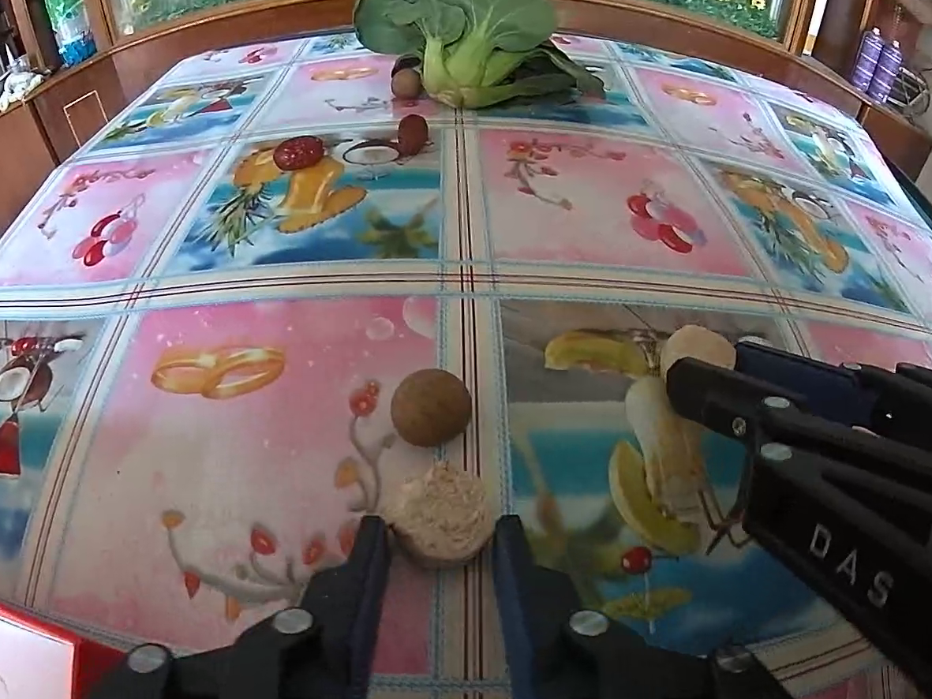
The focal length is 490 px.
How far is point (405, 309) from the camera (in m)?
0.171
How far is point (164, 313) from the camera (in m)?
0.173
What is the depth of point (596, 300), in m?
0.174
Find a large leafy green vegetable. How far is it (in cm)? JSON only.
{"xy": [483, 27], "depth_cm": 22.4}
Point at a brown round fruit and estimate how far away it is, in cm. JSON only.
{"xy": [431, 408], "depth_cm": 13.1}
